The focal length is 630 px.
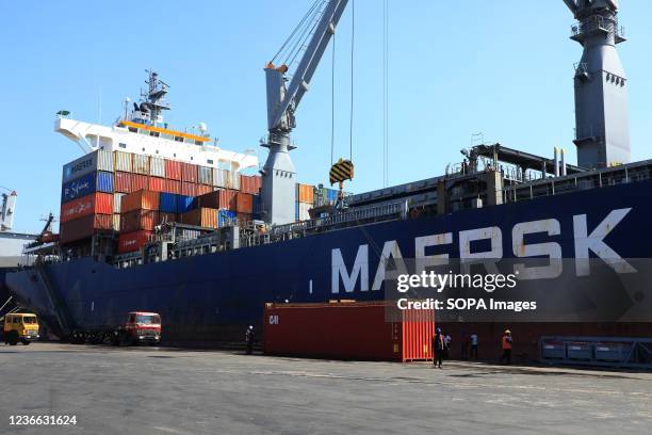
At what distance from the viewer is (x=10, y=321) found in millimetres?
41188

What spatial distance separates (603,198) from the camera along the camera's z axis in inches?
936

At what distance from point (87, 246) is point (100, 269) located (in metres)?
3.72

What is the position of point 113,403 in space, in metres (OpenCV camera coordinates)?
(-4.12, 3.61, 12.17)

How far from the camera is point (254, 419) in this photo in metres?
10.4

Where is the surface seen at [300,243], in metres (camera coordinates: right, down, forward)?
(-1.44, 1.51, 36.19)

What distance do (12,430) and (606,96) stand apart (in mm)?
28610

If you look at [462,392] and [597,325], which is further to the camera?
[597,325]

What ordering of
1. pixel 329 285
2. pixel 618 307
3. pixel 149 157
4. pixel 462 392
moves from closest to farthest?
pixel 462 392
pixel 618 307
pixel 329 285
pixel 149 157

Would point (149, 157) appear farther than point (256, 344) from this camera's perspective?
Yes

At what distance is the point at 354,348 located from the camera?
28.1 m

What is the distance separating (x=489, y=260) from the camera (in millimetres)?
27141

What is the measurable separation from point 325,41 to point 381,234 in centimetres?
1707

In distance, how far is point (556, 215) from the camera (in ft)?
82.6

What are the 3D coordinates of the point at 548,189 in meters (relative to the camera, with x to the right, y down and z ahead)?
(9.60, -1.22, 27.11)

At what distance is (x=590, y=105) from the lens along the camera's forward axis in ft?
98.7

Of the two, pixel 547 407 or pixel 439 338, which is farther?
pixel 439 338

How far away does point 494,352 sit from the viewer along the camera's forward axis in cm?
2644

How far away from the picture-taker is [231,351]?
35.8m

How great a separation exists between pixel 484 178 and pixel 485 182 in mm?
587

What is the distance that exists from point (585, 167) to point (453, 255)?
317 inches

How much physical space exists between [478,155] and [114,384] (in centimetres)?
2099

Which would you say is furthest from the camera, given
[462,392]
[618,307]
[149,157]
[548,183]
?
[149,157]
